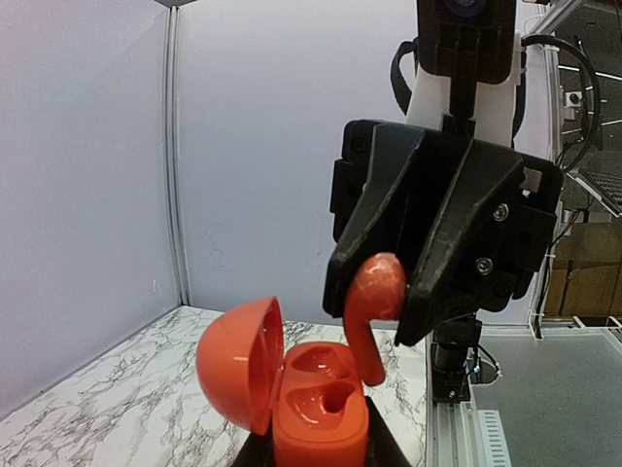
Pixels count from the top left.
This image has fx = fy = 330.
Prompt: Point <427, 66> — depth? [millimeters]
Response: I'd estimate 110 mm.

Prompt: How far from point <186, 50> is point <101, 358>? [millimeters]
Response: approx 876 mm

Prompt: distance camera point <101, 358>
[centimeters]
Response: 61.2 cm.

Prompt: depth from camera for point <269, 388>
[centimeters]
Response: It's 6.9 cm away.

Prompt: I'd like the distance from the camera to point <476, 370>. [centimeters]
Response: About 57.0 cm from the camera.

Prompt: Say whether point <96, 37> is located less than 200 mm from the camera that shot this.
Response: no

